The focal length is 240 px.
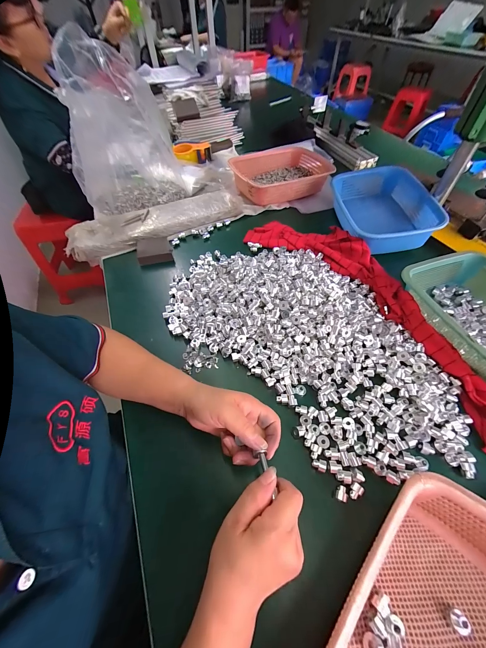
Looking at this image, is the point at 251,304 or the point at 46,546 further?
the point at 251,304

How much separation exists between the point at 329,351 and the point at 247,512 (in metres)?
0.269

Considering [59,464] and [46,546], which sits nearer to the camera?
[46,546]

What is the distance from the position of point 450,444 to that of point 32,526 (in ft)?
1.575

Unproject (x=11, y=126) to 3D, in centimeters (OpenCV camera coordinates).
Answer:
(-73.0, -62.2, 76.4)

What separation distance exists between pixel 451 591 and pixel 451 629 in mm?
31

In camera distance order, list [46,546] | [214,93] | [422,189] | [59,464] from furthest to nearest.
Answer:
[214,93] → [422,189] → [59,464] → [46,546]

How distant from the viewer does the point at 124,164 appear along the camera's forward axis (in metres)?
0.722

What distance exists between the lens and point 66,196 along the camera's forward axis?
3.139 ft

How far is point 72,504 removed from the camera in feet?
0.726

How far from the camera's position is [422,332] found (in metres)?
0.426

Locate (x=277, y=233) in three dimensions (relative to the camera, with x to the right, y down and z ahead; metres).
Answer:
(0.090, -0.233, 0.627)

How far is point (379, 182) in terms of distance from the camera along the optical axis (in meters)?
0.689

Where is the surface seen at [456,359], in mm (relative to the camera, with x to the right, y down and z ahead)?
(345, 57, 391)

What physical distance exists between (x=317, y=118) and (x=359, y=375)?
1.173 metres

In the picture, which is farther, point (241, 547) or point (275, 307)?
point (275, 307)

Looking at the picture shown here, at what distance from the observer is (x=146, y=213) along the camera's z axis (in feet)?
2.067

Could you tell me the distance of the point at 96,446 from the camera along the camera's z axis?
0.271 meters

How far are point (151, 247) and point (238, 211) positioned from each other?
0.260 metres

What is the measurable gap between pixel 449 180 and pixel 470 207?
0.673 feet

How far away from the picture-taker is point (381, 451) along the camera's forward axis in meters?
0.339

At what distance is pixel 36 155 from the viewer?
83.1cm

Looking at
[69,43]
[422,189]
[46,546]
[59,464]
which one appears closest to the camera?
[46,546]
